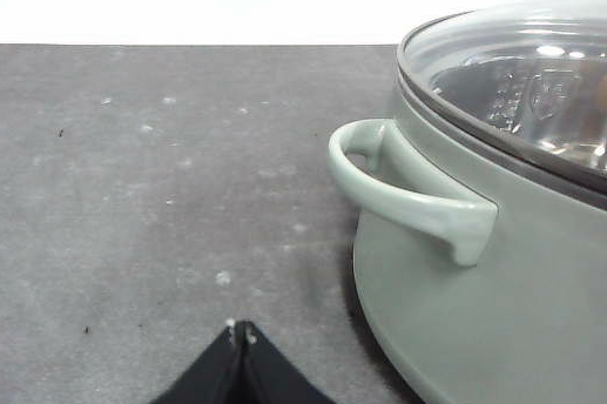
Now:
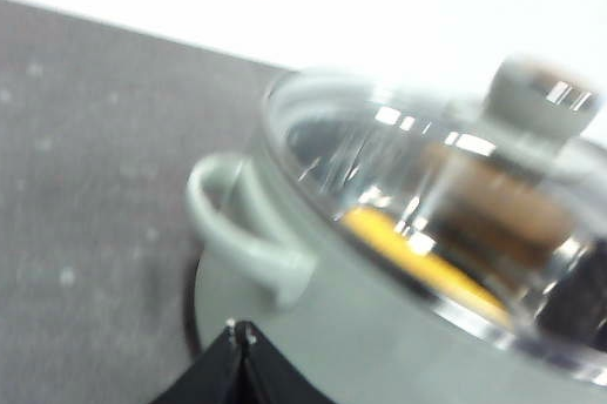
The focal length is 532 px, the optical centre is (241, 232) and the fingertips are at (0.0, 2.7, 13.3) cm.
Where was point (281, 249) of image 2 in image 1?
[450, 199]
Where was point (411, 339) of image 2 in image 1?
out of view
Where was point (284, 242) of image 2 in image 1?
[453, 191]
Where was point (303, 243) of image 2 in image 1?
[477, 188]
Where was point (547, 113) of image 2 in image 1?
out of view
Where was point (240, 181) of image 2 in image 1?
[386, 140]
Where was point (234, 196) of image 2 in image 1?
[382, 159]
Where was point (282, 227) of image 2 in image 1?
[446, 177]
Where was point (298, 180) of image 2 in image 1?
[460, 115]
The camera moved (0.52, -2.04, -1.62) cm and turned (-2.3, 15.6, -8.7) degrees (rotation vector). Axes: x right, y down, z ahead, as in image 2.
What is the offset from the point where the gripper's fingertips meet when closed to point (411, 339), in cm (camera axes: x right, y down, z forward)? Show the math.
Same point in image 1: out of view, so can't triangulate
Estimated depth ≈ 18.4 cm
Right of the camera = (x − centre x) × depth ÷ focal length = (411 − 241) × 18.4 ÷ 532 = 5.9 cm
Down from the camera = (y − centre y) × depth ÷ focal length = (339 − 232) × 18.4 ÷ 532 = 3.7 cm
Offset = (right, down, depth) − fingertips = (5.9, 3.7, 18.4) − (0.0, 2.7, 13.3) = (5.9, 1.0, 5.1) cm
If I closed now, would that point be between the fingertips? no
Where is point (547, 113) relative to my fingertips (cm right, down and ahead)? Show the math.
Same point in image 1: out of view, so can't triangulate
Estimated depth ≈ 22.8 cm
Right of the camera ≈ 13.0 cm
Down from the camera ≈ -5.0 cm
Offset = (right, down, depth) − fingertips = (13.0, -5.0, 22.8) − (0.0, 2.7, 13.3) = (13.0, -7.7, 9.5) cm
If I closed now, would that point be between the fingertips? no
